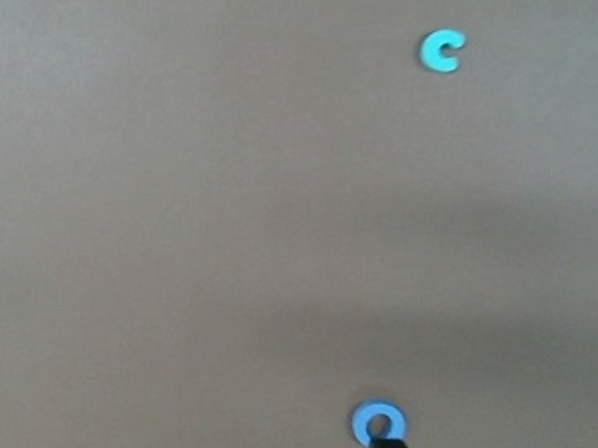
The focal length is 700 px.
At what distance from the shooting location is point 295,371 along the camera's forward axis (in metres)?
0.468

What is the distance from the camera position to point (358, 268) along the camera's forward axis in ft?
1.511

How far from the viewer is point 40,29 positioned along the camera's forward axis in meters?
0.420

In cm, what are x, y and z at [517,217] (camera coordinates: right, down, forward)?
(13.6, -0.4, 46.4)

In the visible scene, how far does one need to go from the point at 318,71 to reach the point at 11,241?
22.6 centimetres

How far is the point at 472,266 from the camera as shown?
18.36 inches

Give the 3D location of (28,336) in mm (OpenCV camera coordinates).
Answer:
(-181, 76, 450)

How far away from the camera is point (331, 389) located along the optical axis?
1.548 ft

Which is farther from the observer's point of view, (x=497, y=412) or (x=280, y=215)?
(x=497, y=412)

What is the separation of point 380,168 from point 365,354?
0.400 ft

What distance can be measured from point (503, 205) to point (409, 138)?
74 mm

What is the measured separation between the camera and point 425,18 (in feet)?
1.441

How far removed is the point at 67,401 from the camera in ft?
1.506

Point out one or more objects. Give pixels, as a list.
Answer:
- blue ring letter [378,421]

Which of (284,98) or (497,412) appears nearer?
(284,98)

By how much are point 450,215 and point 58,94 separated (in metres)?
0.260

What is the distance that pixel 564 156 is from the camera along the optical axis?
1.509ft
